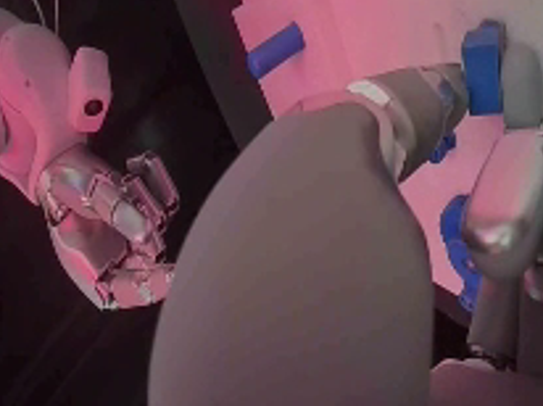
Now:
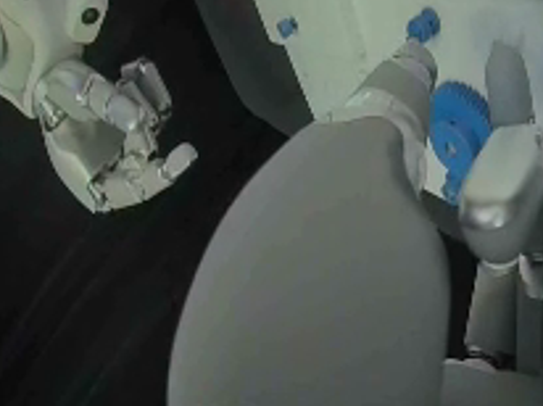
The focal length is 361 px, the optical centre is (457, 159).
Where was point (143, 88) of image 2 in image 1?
[149, 184]
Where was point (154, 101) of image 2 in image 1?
[161, 197]
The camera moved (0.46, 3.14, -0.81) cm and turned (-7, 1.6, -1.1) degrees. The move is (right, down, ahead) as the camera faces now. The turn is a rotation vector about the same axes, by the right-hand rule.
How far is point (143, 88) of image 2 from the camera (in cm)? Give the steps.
Match in image 1: (149, 184)
Lens distortion: too large to triangulate
Depth ≈ 23.5 cm
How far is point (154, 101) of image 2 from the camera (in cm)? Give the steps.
Match in image 1: (161, 197)
Lens distortion: too large to triangulate
Depth ≈ 24.4 cm
